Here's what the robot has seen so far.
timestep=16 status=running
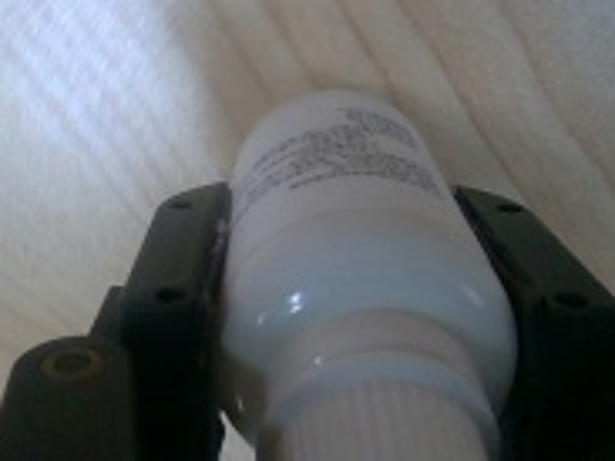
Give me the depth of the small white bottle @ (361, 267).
approximately 7.4 cm
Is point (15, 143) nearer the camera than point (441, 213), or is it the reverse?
point (441, 213)
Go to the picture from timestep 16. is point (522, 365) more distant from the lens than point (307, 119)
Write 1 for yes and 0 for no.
0
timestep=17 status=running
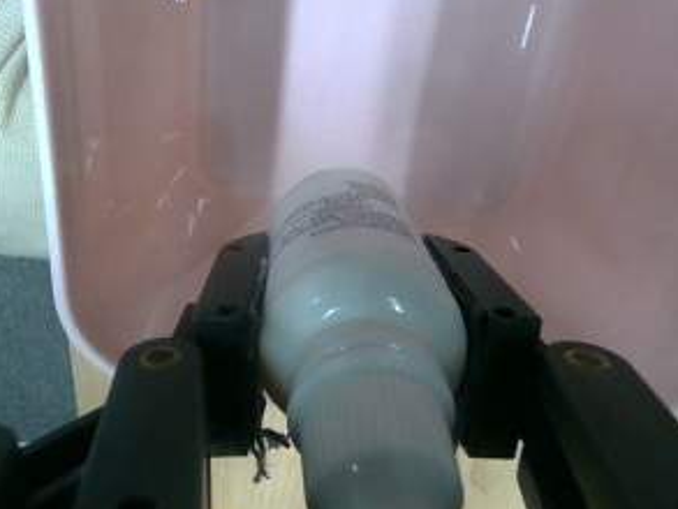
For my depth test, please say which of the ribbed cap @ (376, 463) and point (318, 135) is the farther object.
point (318, 135)
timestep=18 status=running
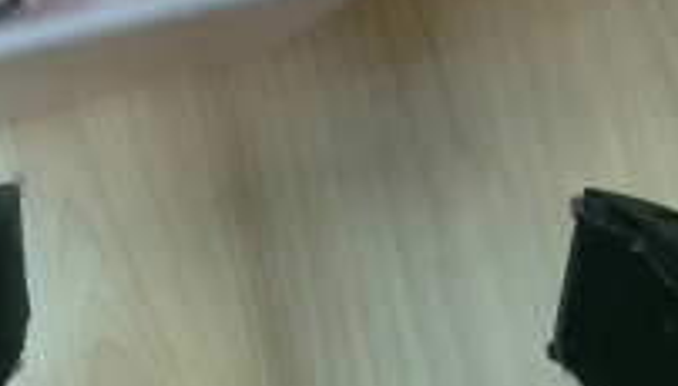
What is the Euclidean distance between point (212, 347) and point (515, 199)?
approximately 11.3 cm
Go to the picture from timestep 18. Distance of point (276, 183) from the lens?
approximately 23.5 cm
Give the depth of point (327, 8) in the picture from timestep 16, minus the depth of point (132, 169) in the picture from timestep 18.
-11.2 cm
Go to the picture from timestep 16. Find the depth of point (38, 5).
approximately 10.8 cm
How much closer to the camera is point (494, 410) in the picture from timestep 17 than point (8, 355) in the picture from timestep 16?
5.6 cm
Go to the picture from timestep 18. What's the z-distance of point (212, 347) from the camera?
approximately 23.1 cm
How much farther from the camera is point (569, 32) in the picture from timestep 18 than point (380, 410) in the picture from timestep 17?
20.0 cm
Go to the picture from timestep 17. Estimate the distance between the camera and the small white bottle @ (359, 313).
approximately 7.4 cm
